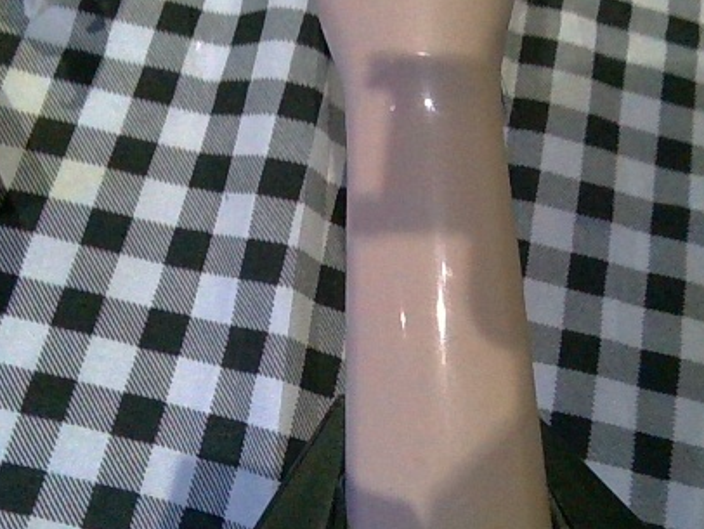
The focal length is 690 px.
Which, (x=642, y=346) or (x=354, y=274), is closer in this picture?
(x=354, y=274)

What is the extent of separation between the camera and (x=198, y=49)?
0.179 meters

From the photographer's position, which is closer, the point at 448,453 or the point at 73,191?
the point at 448,453

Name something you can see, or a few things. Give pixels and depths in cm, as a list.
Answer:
- smooth pinkish-beige handle (430, 278): 8.4 cm

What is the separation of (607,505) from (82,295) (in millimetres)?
125

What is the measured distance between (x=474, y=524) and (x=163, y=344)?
102mm

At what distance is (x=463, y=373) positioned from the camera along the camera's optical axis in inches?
3.12

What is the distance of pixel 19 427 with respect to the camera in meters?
0.151

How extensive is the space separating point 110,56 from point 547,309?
0.127m

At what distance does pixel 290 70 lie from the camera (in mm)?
171

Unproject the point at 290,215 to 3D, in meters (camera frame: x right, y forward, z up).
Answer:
(-0.014, 0.162, 0.011)

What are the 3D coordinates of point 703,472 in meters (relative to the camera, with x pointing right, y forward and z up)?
(0.083, 0.159, -0.049)

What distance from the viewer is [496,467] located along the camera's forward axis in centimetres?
7.6

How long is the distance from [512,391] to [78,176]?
0.127 meters

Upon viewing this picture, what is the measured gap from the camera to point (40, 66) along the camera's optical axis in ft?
0.572

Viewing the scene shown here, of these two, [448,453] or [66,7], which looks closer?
[448,453]

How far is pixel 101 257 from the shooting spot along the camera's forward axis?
6.40 inches

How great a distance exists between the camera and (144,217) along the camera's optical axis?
166 mm
